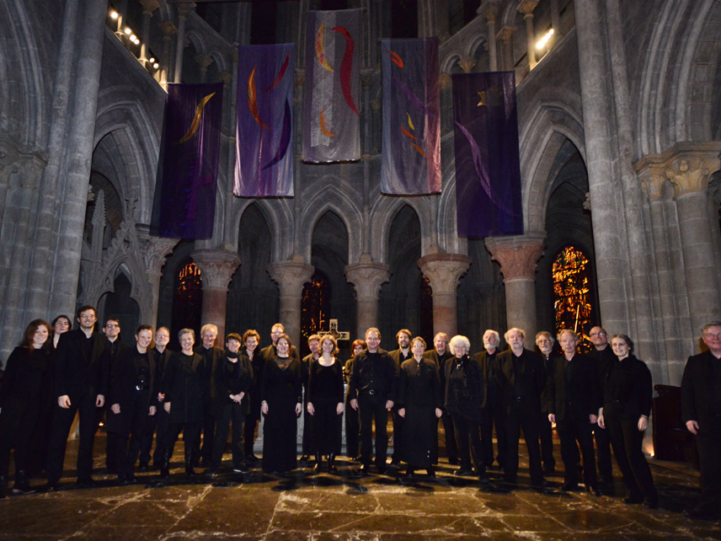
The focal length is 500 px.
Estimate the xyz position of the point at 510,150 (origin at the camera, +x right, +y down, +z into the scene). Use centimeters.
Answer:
(313, -250, 1052)

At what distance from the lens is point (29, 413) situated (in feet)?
14.1

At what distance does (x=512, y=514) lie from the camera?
12.7 ft

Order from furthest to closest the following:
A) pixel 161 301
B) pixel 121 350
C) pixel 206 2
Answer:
pixel 161 301 > pixel 206 2 > pixel 121 350

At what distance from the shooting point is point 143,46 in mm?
11559

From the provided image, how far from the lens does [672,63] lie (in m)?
7.60

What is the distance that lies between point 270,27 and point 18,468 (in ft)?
52.7

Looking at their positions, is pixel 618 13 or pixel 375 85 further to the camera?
pixel 375 85

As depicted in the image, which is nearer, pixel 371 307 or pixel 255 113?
pixel 255 113

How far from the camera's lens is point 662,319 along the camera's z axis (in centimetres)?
722

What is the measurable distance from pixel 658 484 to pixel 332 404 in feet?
10.9

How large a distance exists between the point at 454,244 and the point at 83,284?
8858 millimetres

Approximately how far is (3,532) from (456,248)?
11678 mm

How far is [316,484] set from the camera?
478cm

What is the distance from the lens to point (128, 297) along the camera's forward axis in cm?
1188

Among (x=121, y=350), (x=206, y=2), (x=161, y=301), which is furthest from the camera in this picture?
(x=161, y=301)

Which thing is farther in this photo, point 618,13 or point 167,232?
point 167,232

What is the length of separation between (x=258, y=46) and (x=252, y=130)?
2245 millimetres

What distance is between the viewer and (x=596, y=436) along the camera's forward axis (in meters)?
4.73

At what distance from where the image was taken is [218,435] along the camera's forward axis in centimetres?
508

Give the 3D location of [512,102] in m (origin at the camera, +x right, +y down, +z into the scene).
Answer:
(3.22, -3.57, 10.72)

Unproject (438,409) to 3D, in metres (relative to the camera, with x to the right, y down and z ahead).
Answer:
(0.84, 1.49, 5.43)

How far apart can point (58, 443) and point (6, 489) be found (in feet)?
1.59
